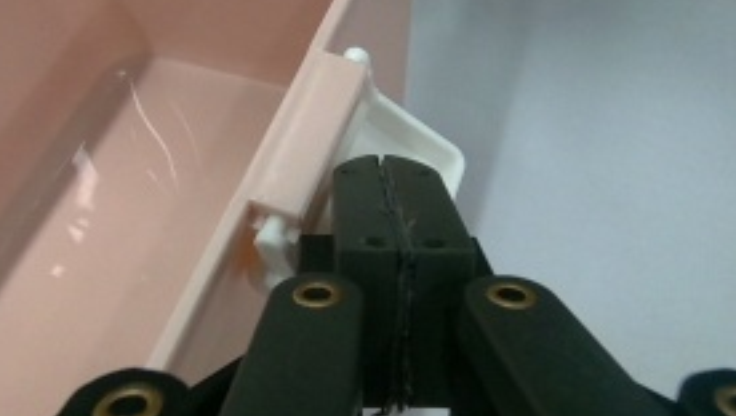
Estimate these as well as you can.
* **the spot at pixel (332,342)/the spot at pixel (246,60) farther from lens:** spot at pixel (246,60)
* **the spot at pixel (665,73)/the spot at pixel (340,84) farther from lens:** spot at pixel (665,73)
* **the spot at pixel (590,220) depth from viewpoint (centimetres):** 22.8
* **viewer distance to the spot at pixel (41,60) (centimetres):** 23.6
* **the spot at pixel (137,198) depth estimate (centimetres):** 23.6
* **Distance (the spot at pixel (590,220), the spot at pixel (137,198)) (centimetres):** 18.3
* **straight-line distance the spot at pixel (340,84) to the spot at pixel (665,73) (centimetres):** 22.1
